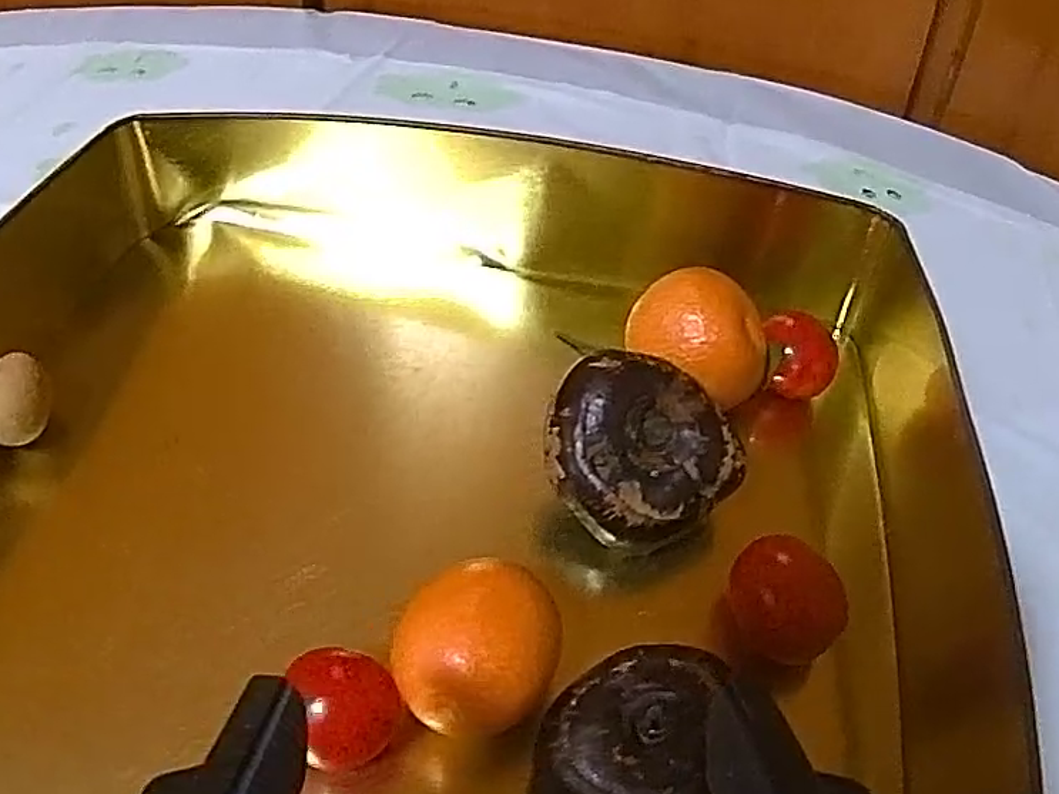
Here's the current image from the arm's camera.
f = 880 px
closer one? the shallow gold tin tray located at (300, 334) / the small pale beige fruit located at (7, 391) The small pale beige fruit
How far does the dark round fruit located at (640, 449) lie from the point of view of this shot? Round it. 8 inches
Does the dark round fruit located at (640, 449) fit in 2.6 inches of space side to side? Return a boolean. True
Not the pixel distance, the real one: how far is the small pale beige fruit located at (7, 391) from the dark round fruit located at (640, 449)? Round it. 7 inches
